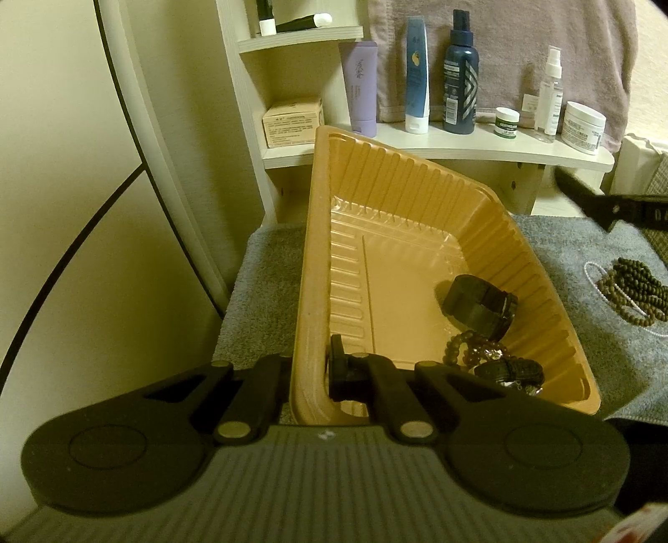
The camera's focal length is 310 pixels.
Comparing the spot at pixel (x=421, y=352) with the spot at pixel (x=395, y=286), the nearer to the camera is the spot at pixel (x=421, y=352).
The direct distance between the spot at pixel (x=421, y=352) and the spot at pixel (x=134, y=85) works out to 0.46 metres.
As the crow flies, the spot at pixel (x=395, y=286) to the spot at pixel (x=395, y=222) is 0.10 metres.
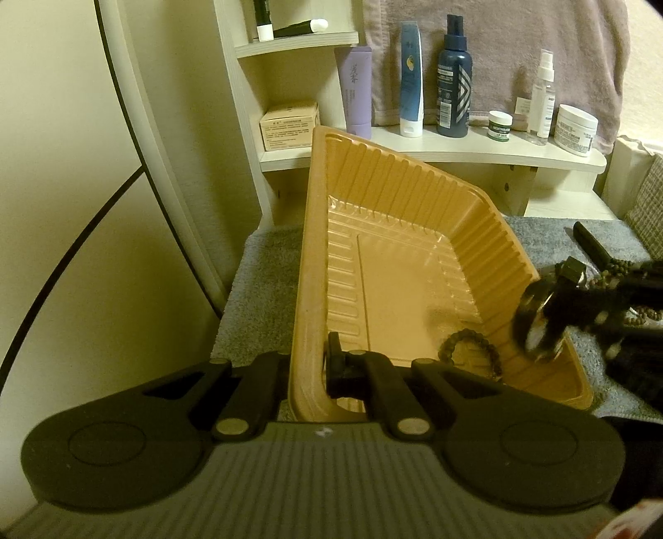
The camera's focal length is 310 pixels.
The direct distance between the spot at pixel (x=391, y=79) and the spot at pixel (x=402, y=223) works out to 0.18 metres.
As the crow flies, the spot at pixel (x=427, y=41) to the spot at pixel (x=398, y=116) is 0.11 metres.
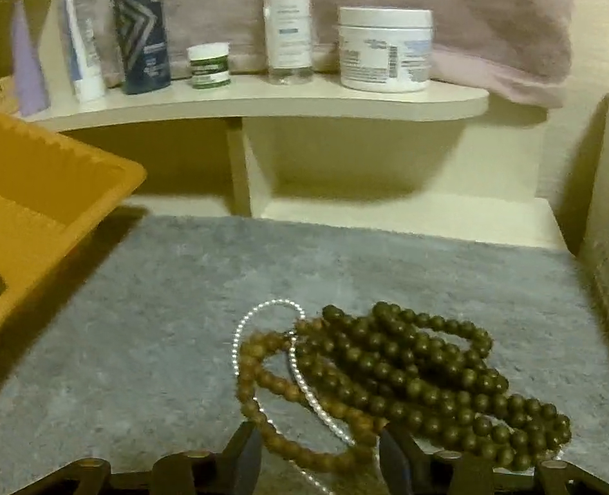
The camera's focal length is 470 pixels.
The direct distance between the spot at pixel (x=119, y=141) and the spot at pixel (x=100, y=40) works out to 0.10 metres.
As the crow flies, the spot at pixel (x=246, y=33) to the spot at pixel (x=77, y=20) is 0.15 metres.
